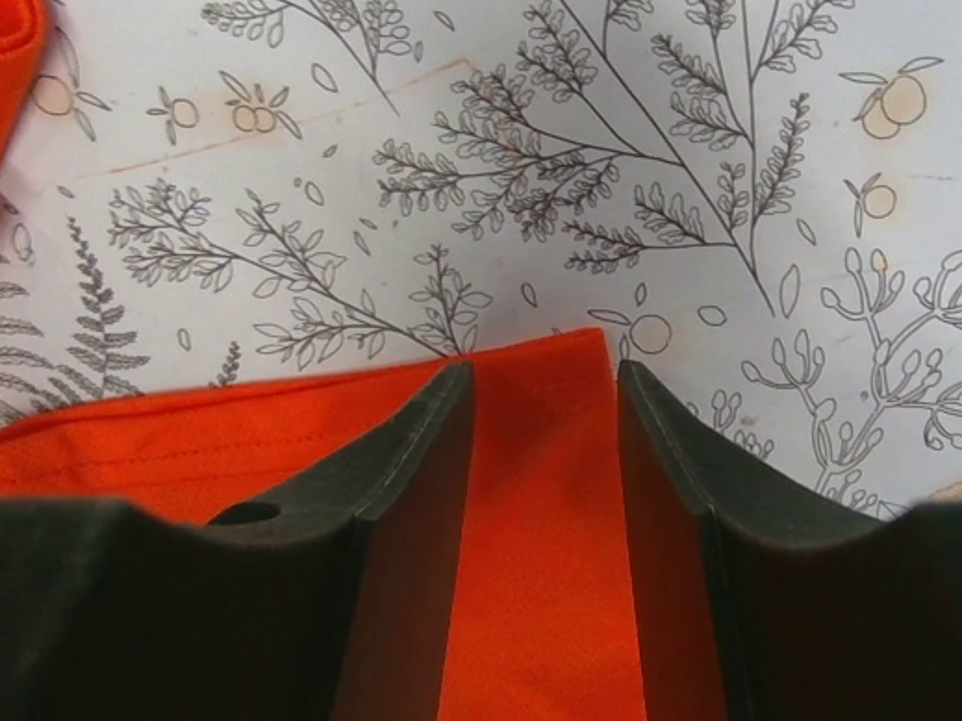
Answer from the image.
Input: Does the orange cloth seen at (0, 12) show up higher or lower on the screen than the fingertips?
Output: higher
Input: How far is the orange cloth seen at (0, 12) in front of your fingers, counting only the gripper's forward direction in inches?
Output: about 2.0 in
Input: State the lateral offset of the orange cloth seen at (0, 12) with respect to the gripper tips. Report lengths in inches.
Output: left 4.2 in
